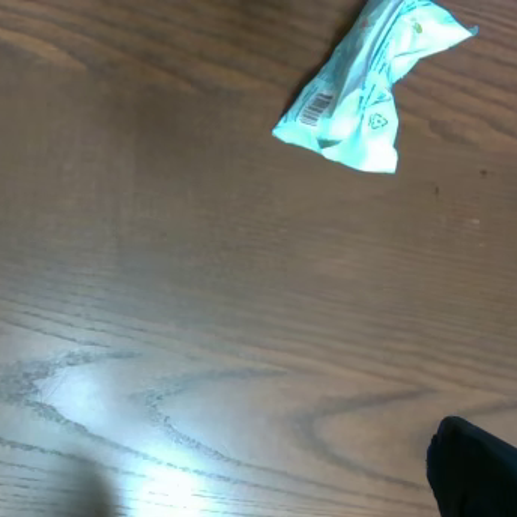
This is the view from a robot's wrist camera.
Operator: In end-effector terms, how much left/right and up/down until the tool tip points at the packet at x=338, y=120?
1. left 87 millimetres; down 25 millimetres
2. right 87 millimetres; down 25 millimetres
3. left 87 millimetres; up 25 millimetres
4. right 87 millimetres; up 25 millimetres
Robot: 4. right 87 millimetres; up 25 millimetres
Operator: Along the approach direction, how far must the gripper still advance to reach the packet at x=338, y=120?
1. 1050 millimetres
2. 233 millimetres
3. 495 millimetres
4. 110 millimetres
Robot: 2. 233 millimetres
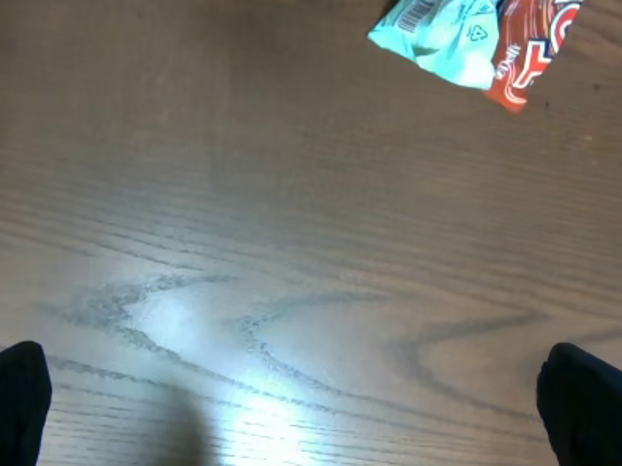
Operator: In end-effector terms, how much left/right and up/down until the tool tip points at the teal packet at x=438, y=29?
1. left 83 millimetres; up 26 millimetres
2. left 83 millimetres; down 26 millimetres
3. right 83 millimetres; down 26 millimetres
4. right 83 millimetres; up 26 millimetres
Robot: 4. right 83 millimetres; up 26 millimetres
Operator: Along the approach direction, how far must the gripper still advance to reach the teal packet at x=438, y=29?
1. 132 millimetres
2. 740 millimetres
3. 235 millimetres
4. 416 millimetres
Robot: 3. 235 millimetres
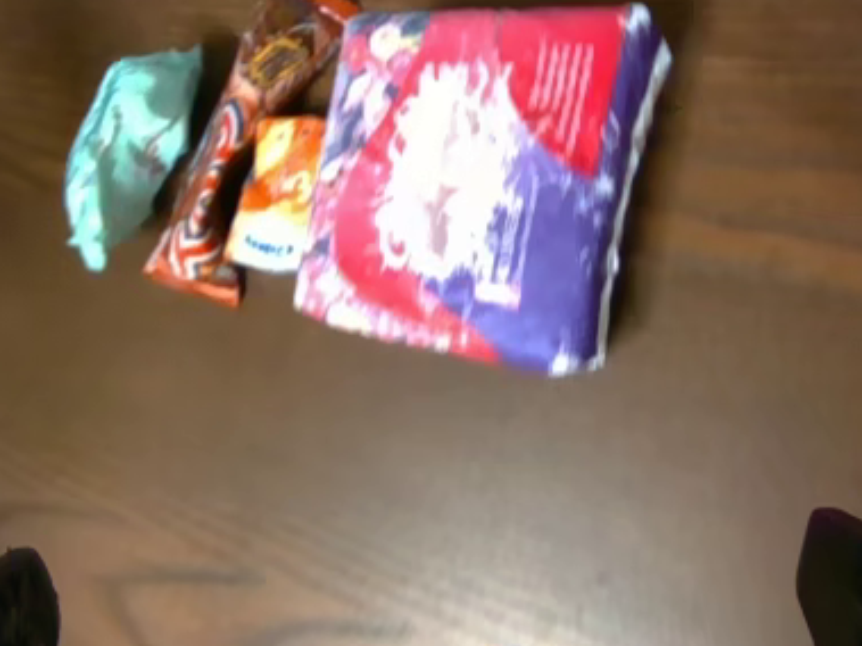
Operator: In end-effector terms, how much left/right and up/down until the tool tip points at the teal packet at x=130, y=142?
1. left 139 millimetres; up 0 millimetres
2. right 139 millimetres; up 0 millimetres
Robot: 1. left 139 millimetres; up 0 millimetres
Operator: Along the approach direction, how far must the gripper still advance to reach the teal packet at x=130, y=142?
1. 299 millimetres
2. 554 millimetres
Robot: 1. 299 millimetres
